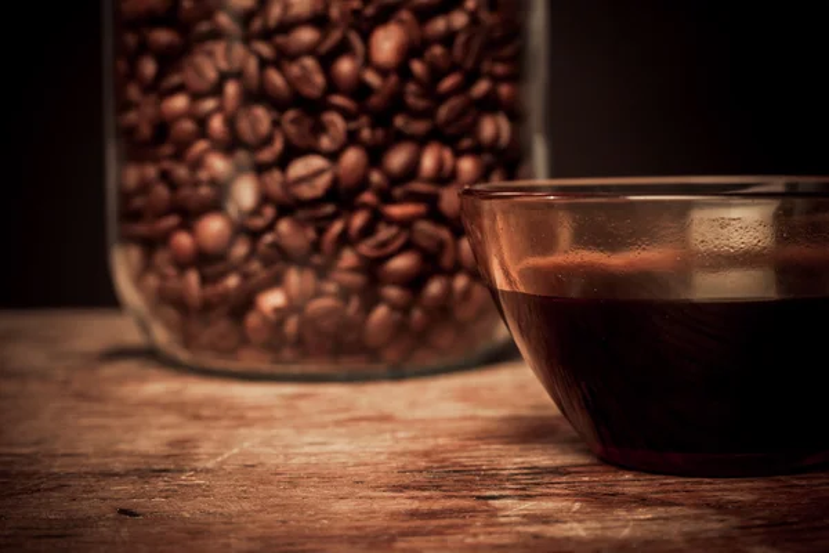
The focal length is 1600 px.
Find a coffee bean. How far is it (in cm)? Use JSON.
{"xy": [383, 242], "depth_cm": 32.6}
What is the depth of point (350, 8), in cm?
32.3
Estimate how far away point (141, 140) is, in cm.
34.0
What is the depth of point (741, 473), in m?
0.264
